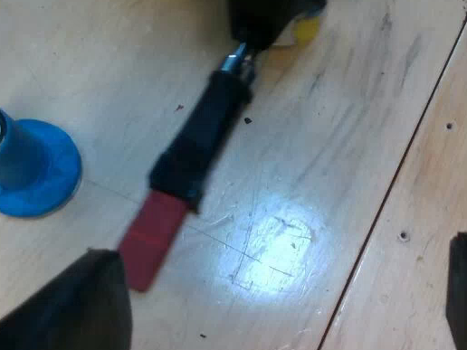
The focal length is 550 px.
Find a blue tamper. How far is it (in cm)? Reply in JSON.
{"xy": [24, 165], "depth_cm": 24.9}
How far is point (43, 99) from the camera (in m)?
0.300
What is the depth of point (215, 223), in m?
0.292
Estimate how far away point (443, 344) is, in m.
0.287
